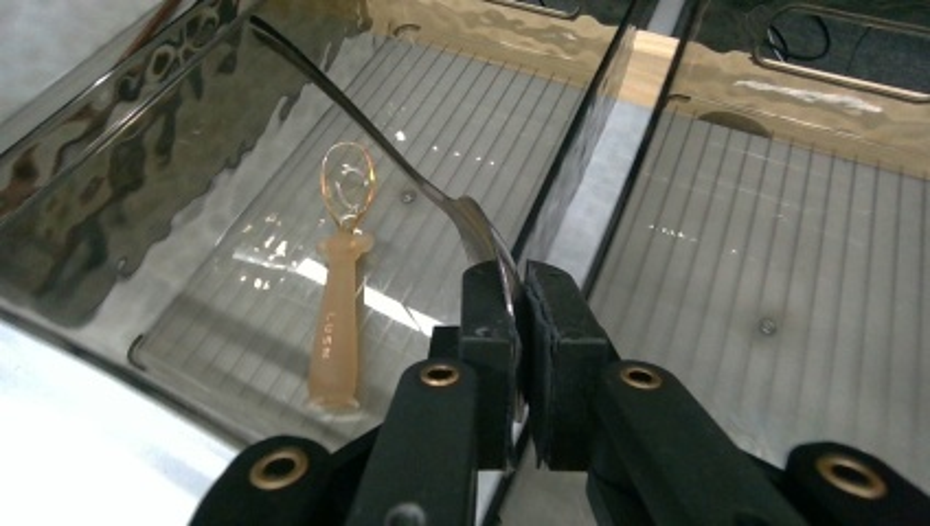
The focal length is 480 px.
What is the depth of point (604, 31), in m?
0.257
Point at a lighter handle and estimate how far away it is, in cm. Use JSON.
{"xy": [334, 353], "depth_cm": 19.4}
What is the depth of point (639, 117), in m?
0.259
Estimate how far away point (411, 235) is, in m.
0.231
